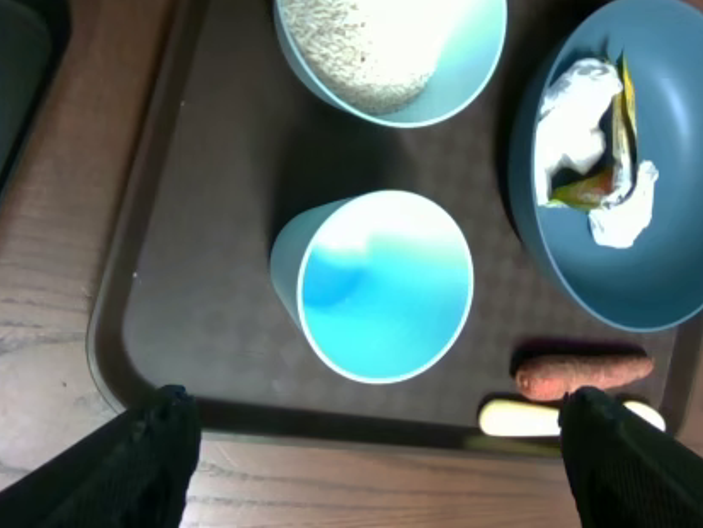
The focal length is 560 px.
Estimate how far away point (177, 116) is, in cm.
25.9
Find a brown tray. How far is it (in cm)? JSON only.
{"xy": [254, 154], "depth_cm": 27.6}
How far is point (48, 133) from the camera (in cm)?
23.9
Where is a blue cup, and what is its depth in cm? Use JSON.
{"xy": [370, 256], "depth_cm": 29.5}
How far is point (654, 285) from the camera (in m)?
0.373
